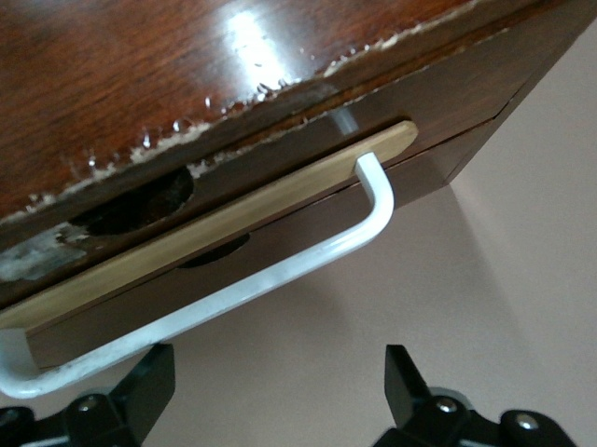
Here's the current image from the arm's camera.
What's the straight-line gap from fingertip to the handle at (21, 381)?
3.9 inches
